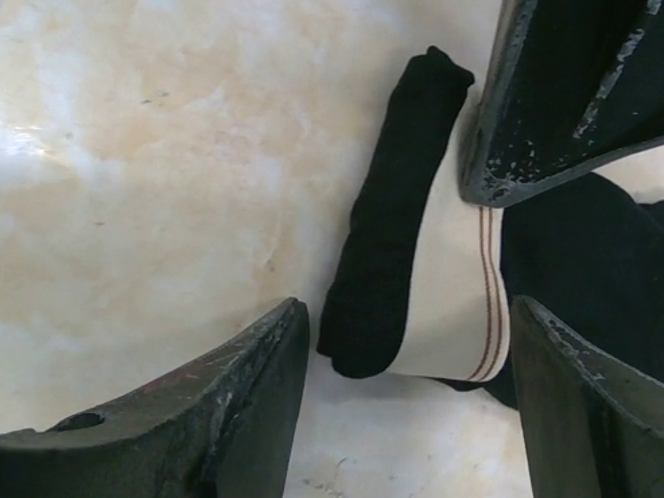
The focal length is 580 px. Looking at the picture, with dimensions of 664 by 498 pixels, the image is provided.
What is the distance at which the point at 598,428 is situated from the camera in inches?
2.90

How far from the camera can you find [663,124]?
0.395 feet

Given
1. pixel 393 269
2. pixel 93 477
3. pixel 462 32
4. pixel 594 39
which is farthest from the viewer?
pixel 462 32

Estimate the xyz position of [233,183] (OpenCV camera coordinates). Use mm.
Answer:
(-23, -16, 146)

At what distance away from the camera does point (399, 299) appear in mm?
147

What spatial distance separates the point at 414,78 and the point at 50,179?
0.091 m

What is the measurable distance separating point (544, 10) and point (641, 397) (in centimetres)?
7.2

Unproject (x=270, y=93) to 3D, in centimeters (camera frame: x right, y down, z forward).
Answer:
(-1.5, -3.9, 14.9)

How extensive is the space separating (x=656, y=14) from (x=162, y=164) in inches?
4.29

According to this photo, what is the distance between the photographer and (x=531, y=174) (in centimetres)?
14.3

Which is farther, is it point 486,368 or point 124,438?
point 486,368

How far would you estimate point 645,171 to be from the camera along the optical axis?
0.773 ft

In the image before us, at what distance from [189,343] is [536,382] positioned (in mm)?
80

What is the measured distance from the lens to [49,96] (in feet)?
0.414

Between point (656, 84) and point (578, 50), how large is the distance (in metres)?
0.019

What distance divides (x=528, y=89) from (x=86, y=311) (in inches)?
4.19

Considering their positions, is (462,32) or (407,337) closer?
(407,337)

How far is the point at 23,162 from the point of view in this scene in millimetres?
125

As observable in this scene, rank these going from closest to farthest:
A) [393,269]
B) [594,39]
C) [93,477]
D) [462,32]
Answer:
[93,477]
[594,39]
[393,269]
[462,32]

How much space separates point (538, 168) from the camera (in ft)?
0.463

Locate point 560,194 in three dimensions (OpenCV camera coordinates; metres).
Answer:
(0.078, -0.018, 0.188)

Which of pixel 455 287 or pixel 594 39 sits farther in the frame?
pixel 455 287

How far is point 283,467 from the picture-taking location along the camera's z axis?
0.413ft
